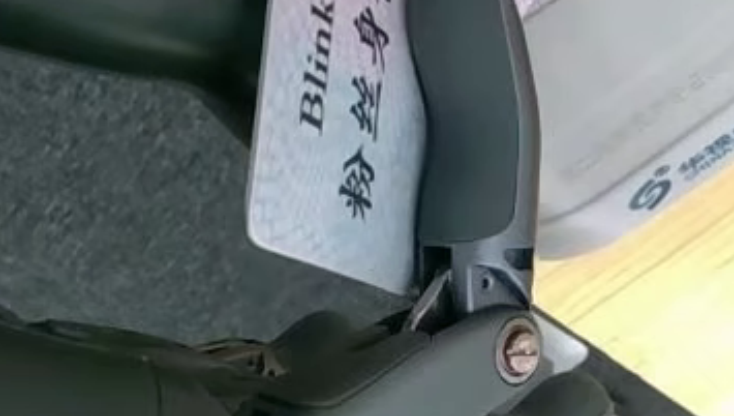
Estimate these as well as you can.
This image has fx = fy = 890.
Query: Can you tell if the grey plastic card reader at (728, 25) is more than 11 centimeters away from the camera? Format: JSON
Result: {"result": true}
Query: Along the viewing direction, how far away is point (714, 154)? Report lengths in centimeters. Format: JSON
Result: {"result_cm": 16.1}
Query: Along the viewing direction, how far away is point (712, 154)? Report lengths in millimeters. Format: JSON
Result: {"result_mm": 161}
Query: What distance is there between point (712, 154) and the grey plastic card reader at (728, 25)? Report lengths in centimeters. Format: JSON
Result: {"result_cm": 2.7}
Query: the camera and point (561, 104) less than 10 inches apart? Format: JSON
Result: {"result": true}
